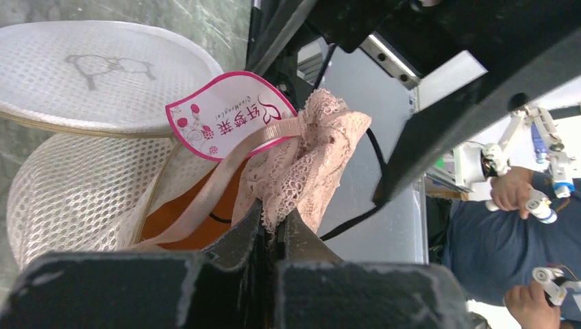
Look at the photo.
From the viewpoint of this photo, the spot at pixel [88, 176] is 7.8 inches away.
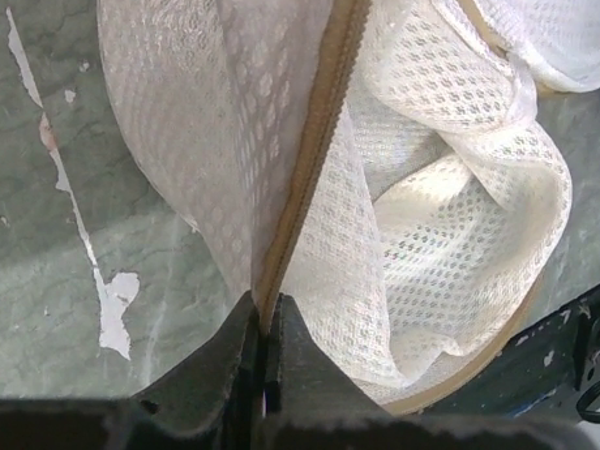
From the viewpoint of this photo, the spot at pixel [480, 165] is 7.8 inches away.
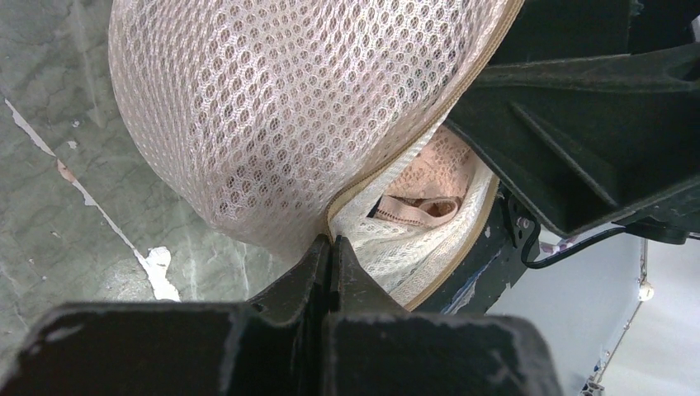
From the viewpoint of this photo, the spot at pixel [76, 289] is 6.3 inches away.
